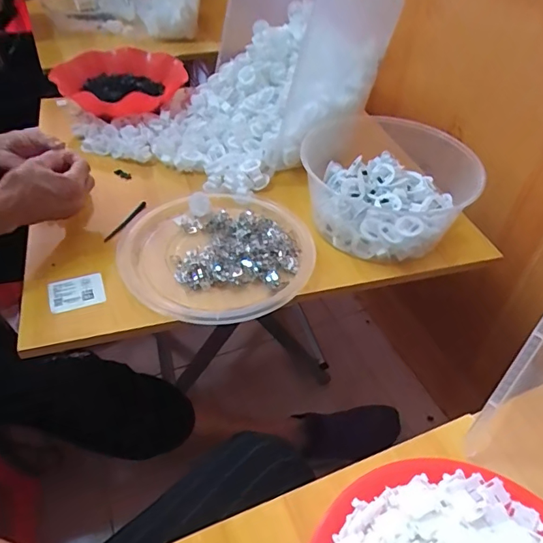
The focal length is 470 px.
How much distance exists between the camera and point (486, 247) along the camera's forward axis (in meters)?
0.64

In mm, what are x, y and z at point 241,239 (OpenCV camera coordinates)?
(-39, -42, 611)

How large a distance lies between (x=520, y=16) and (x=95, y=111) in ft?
2.19

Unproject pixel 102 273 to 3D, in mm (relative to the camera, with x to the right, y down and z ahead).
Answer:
(-208, 3, 575)

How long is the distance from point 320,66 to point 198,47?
88.9 cm

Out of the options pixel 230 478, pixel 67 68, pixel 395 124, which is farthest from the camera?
pixel 67 68

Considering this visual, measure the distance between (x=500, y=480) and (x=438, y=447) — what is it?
5.5 cm

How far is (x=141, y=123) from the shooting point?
0.82 m

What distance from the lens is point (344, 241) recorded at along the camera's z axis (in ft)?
2.03

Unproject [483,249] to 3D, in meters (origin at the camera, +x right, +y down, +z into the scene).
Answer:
(0.288, -0.030, 0.636)

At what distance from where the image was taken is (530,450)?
0.43 meters

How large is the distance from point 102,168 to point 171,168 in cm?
11.8

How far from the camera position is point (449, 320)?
44.54 inches

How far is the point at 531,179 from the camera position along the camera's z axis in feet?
2.23

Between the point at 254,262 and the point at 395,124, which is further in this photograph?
the point at 395,124

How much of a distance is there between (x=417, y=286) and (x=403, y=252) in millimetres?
584

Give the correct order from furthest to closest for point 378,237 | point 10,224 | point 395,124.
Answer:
point 395,124 > point 378,237 > point 10,224

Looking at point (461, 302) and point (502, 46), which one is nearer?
point (502, 46)

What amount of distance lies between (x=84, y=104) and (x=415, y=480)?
759 mm

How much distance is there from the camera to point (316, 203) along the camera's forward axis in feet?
2.09

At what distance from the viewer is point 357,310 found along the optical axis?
1189 mm

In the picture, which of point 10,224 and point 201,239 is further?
point 201,239

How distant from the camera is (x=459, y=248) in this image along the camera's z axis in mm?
645
